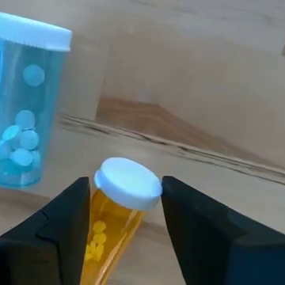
**Question:** How far should the fingers shift up or down, in the wrist frame, to be in line with the blue bottle at <23, 107>?
**Answer:** Up 33 millimeters

**Question:** Fingertips to the orange bottle at <112, 217>, what's the distance?
**Answer:** About 16 millimeters

**Question:** What's the depth of the blue bottle at <23, 107> in this frame?
**Answer:** About 102 millimeters

**Question:** sideways move needed to align with the blue bottle at <23, 107>?
**Answer:** Left 43 millimeters

